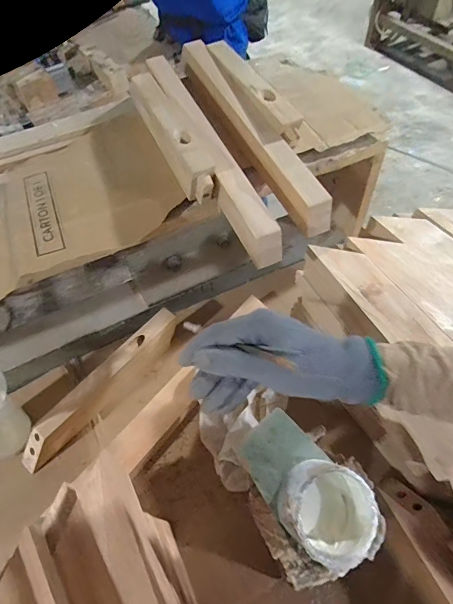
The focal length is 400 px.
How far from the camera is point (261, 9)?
1268mm

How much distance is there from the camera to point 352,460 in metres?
0.436

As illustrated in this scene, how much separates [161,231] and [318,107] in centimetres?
33.5

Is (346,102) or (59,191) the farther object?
(346,102)

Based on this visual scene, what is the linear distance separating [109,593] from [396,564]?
35.6 cm

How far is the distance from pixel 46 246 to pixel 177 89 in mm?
290

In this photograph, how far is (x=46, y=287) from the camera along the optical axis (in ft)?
5.664

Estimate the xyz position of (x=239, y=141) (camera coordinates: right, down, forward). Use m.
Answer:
(0.018, -0.224, 0.554)

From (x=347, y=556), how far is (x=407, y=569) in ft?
0.661

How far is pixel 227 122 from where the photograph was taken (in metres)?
0.572

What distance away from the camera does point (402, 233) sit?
507 mm

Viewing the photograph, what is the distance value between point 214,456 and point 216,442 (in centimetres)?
1.9

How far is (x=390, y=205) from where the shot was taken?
6.638 feet

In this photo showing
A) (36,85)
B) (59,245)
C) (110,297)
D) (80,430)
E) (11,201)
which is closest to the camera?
(59,245)

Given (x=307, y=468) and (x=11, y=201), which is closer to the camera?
(x=307, y=468)

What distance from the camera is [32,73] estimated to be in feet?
3.377

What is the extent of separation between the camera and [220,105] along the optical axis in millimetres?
570

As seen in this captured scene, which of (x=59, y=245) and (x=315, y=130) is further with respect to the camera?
(x=315, y=130)

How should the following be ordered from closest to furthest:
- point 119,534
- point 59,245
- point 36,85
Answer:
1. point 119,534
2. point 59,245
3. point 36,85

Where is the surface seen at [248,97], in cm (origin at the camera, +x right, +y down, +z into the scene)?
(2.9, -27.6, 53.5)

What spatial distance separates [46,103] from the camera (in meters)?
1.068

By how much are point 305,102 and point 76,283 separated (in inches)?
51.51

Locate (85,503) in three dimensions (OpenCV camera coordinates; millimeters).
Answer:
(-142, 203, 397)
